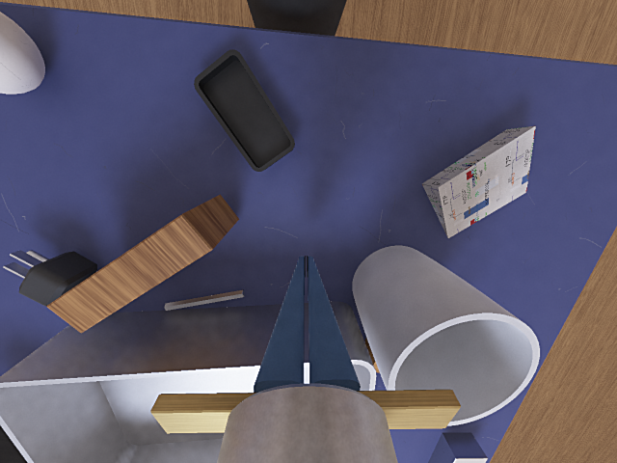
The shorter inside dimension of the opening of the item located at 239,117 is 1.2 in.
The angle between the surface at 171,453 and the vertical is 0 degrees.
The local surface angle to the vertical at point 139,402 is 90 degrees.
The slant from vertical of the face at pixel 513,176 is 70 degrees.
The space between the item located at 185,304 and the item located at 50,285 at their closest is 2.4 in.
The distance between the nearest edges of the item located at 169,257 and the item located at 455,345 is 4.4 in.
